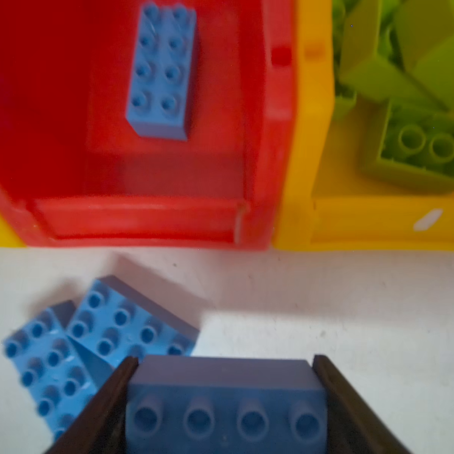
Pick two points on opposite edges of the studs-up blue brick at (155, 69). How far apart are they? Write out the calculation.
Physical size: about 3.4 cm
Edge pixels: (132, 67), (194, 74)
Apparent size = sqrt((194 - 132)^2 + (74 - 67)^2) = 62 px
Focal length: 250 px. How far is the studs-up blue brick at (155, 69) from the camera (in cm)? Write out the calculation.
Depth = focal length * physical size / apparent size = 250 * 3.4 / 62 = 13.7 cm
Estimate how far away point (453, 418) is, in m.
0.14
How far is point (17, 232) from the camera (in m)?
0.12
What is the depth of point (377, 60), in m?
0.12
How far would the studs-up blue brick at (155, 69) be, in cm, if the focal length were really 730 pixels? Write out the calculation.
Depth = focal length * physical size / apparent size = 730 * 3.4 / 62 = 40.0 cm
